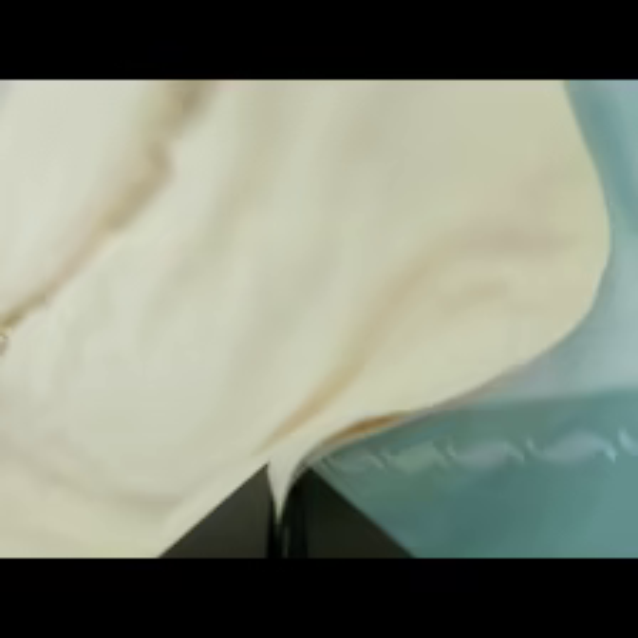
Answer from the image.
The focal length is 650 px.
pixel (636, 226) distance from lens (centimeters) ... 20
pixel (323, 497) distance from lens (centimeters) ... 17
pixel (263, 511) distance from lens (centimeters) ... 16
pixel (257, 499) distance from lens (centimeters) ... 16
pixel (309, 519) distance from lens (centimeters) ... 15
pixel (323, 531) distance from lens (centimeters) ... 15
